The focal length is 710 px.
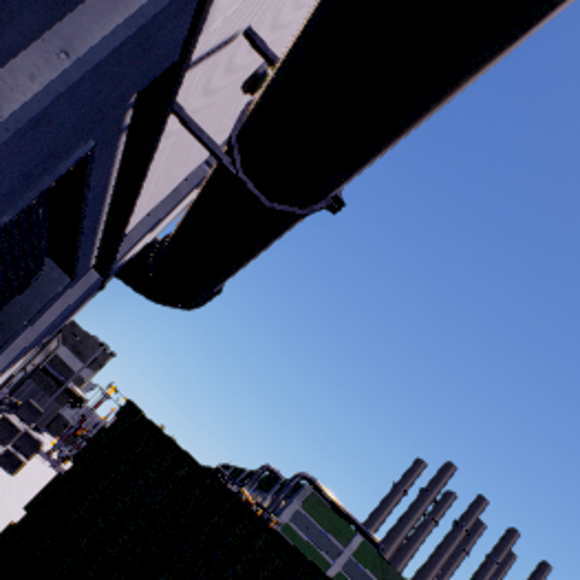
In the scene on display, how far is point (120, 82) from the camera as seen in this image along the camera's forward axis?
402cm

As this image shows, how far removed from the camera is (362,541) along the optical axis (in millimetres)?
72824

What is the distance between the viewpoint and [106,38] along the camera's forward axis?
3488mm

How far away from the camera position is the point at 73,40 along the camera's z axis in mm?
3428

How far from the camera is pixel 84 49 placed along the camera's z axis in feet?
11.3

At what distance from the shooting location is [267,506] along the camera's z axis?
234 ft

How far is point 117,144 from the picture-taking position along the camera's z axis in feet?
20.2

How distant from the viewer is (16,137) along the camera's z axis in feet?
11.1
